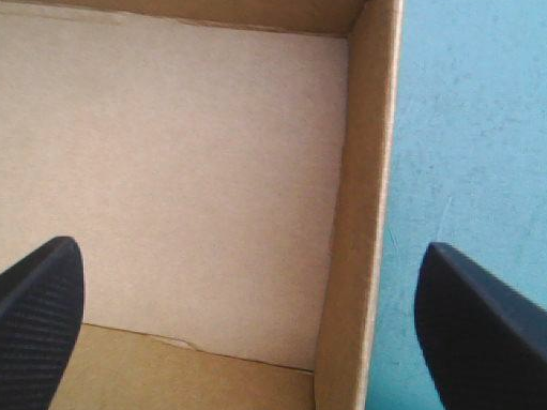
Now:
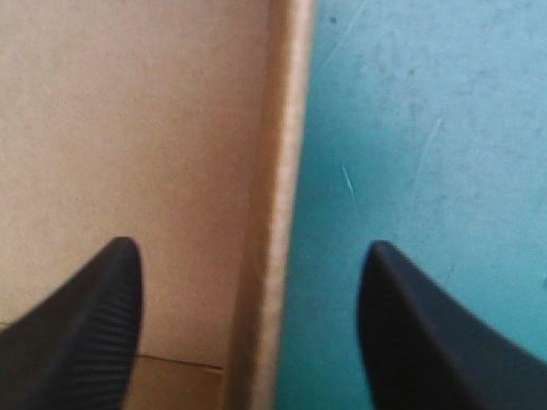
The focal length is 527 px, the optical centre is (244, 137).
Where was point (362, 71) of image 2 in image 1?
[400, 165]
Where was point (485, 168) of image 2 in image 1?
[482, 230]
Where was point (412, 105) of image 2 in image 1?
[433, 188]
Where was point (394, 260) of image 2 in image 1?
on the gripper
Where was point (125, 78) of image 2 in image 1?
[249, 166]
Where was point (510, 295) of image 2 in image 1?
hidden
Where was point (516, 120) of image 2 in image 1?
[499, 199]
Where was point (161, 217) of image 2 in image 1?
[266, 259]
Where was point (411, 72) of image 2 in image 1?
[431, 167]
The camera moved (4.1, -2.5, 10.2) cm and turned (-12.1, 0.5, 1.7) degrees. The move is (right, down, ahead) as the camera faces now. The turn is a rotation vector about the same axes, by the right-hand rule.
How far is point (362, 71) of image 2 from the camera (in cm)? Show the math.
Same point in image 1: (400, 165)
Lens distortion: small
Without the rotation = (400, 165) rotated by (12.1, -0.5, -1.7) degrees = (396, 48)
Shift in x = 396 - 362 = 34 px
Pixels from centre = 396 - 244 = 152 px
Depth = (focal length * move right - pixels from centre * move ahead) / shift = (527 * 4.1 - 152 * 10.2) / 34 = (2160.7 - 1550.4) / 34 = 610.3 / 34 = 17.9 cm
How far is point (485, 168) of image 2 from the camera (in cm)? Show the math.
Same point in image 1: (482, 230)
Lens distortion: small
Without the rotation = (482, 230) rotated by (12.1, -0.5, -1.7) degrees = (474, 111)
Shift in y = 111 - 168 = -57 px
Pixels from centre = 111 - 137 = -26 px
Depth = (focal length * move down - pixels from centre * move ahead) / shift = (527 * (-2.5) - (-26) * 10.2) / (-57) = (-1317.5 - (-265.2)) / (-57) = -1052.3 / (-57) = 18.5 cm
